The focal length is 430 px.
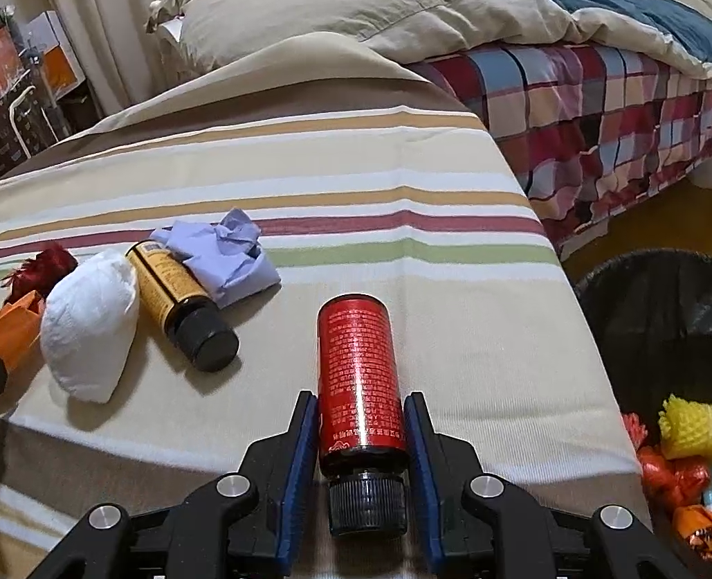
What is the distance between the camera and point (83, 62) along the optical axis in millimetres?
1342

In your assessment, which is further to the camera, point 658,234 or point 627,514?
point 658,234

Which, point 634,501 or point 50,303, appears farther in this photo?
point 50,303

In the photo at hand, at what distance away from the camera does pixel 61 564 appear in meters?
0.05

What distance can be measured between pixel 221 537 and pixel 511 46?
0.55m

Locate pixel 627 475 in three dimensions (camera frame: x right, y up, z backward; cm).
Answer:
(8.5, -5.8, -10.5)

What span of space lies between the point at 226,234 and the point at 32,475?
0.13 m

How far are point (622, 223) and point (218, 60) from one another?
1.19 m

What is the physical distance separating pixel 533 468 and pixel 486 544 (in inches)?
2.21

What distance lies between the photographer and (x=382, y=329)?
0.13 metres

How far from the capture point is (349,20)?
14.15 inches

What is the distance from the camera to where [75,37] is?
4.149 feet

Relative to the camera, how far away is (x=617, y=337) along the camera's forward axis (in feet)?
0.93

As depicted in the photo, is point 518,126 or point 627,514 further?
point 518,126

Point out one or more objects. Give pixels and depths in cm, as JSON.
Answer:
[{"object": "lilac paper", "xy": [223, 256], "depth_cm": 17.0}, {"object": "red bottle", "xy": [360, 381], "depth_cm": 11.2}, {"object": "bed", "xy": [569, 62], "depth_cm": 47.8}, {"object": "yellow-brown bottle", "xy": [178, 298], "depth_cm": 14.9}]

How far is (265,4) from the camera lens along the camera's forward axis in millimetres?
454

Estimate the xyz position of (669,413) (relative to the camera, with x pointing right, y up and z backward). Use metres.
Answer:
(0.251, -0.098, -0.264)

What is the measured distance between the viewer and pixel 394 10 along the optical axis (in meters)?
0.36
